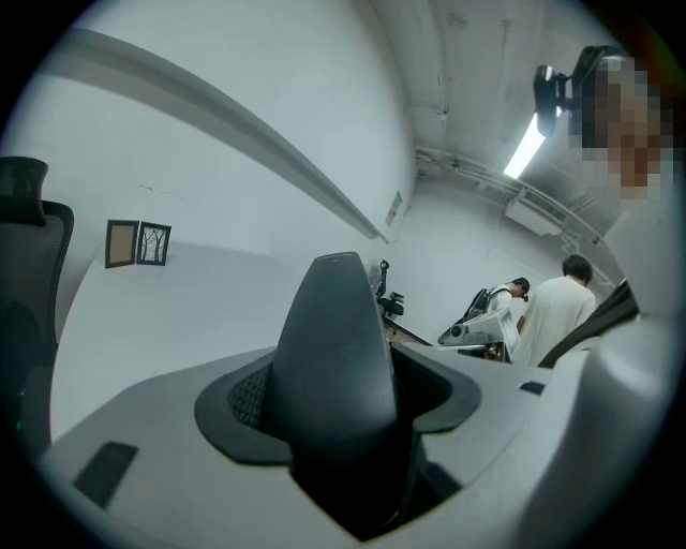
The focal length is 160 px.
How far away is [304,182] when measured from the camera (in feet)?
3.461

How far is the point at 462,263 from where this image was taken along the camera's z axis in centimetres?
230.3

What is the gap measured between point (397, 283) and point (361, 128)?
2331 millimetres

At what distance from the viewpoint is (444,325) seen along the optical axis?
2322 mm

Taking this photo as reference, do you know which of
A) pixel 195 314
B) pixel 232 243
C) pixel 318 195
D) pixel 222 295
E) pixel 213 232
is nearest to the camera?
pixel 195 314

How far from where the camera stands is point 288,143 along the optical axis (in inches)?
27.33

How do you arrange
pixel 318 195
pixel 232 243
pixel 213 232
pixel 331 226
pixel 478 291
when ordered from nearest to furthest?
pixel 213 232
pixel 232 243
pixel 318 195
pixel 331 226
pixel 478 291

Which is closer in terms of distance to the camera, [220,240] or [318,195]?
[220,240]

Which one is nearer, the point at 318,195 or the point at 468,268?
the point at 318,195

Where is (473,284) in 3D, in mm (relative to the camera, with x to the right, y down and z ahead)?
(2099, 221, 2198)

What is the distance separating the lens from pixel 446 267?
7.912ft

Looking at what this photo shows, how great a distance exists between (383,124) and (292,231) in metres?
1.315

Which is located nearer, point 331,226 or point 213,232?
point 213,232

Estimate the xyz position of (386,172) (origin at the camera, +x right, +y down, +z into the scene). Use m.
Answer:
(0.486, -1.118, 1.625)

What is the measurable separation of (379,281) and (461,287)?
4.503ft

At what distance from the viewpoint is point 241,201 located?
0.775 meters

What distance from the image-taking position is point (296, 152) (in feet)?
2.584

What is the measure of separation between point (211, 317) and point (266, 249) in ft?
2.414

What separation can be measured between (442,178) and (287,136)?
283.7 cm

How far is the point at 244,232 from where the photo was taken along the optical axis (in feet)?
2.874

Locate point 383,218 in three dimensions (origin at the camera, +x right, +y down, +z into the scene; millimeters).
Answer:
(535, -710, 2075)

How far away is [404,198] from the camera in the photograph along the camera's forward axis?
8.069 ft

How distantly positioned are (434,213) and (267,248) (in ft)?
8.995
